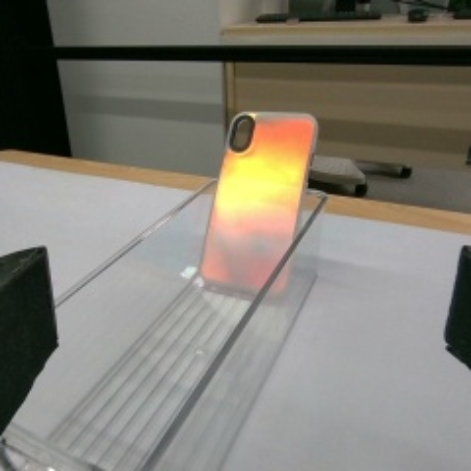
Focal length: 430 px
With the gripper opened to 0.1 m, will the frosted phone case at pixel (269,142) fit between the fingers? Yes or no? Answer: yes
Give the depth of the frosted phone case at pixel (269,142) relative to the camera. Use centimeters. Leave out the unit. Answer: 34.3
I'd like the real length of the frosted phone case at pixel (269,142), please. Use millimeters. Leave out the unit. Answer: 144
